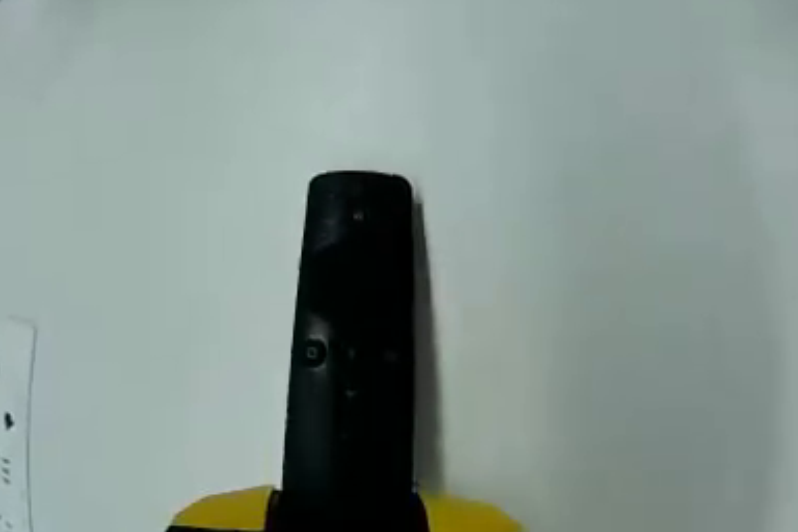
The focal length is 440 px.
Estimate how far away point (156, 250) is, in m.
0.191
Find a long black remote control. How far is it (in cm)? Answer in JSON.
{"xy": [348, 485], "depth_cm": 10.5}
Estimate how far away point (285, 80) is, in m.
0.199
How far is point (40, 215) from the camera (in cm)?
22.8
